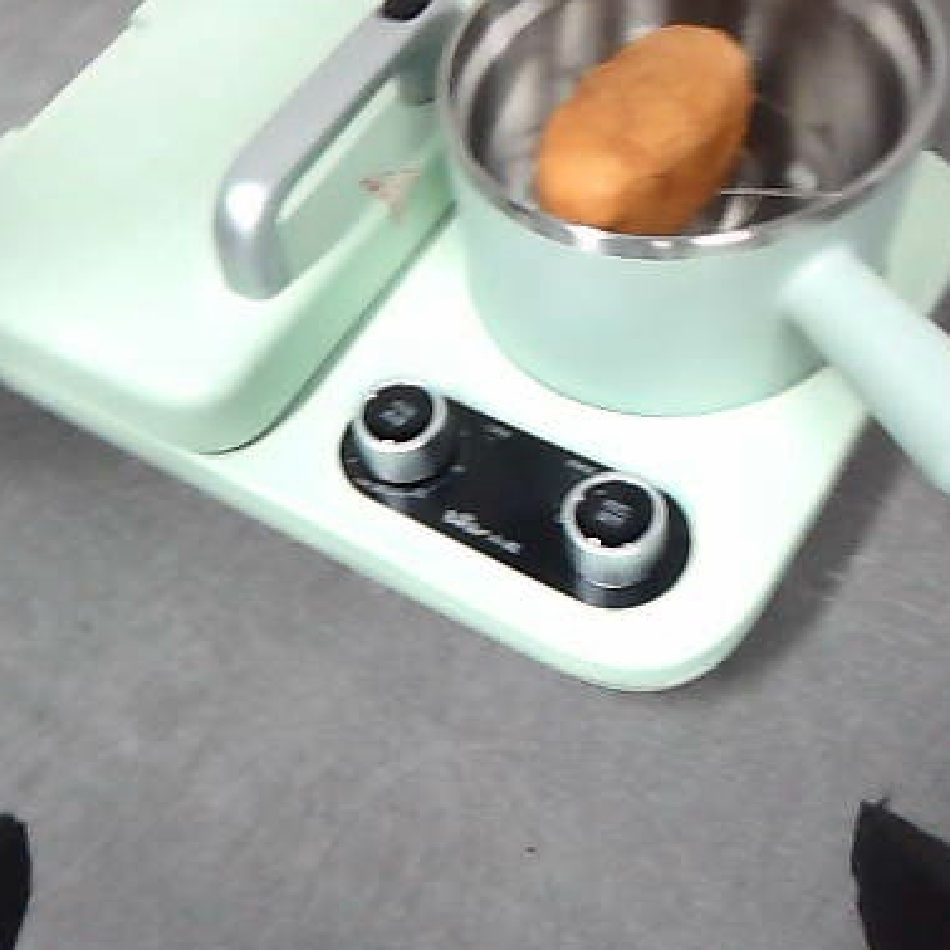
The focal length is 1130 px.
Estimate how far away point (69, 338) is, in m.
0.411
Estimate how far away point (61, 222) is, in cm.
43.6
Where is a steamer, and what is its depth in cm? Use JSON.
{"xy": [684, 307], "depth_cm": 35.0}
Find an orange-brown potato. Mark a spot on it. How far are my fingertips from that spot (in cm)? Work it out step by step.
Where the fingertips would meet: pixel (448, 849), depth ≈ 12.3 cm
Orange-brown potato: pixel (644, 126), depth ≈ 35.4 cm
Forward = object depth − fingertip depth = 35.4 − 12.3 = 23.1 cm
Right of the fingertips ≈ 6.3 cm
Down from the fingertips ≈ -17.0 cm
Distance = √(forward² + right² + down²) = √(23.1² + 6.3² + (-17.0)²) = 29.4 cm
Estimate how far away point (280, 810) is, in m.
0.407
